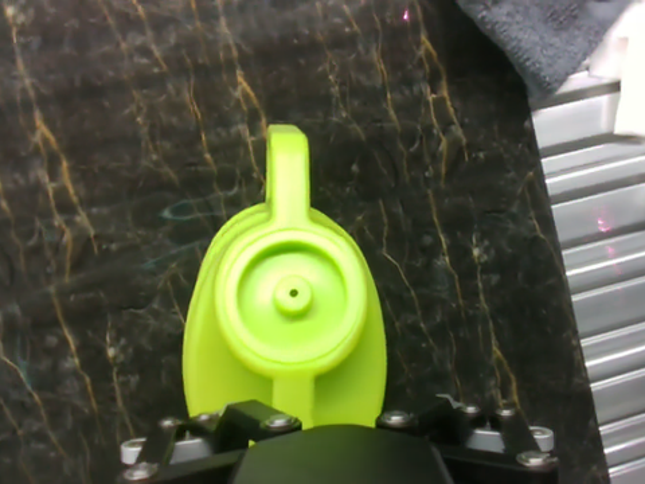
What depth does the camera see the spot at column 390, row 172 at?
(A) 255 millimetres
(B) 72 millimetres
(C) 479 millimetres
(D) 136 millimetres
(C)
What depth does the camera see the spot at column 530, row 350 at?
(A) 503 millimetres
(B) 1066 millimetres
(A)
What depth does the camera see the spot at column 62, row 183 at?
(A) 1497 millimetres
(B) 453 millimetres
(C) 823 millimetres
(B)
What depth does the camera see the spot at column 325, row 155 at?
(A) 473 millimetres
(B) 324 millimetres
(A)
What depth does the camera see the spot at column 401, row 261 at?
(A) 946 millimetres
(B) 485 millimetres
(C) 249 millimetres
(B)
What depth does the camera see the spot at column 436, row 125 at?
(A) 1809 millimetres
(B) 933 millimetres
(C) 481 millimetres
(C)
